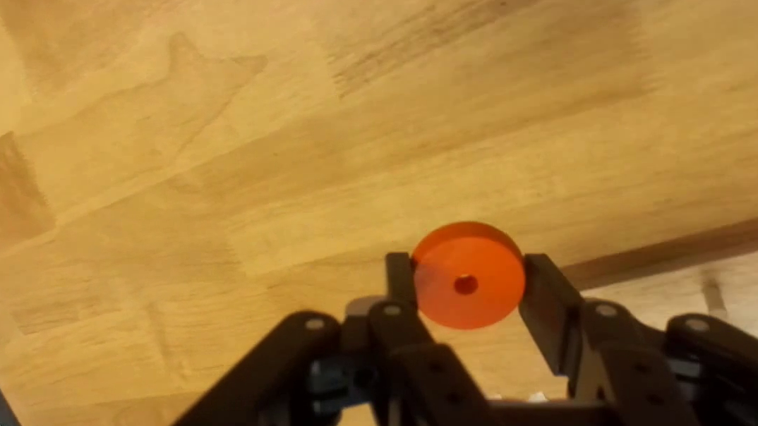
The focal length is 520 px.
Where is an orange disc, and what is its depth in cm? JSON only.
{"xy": [469, 261], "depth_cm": 16.0}
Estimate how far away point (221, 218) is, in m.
0.325
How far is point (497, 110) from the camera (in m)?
0.233
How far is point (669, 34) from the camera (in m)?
0.197
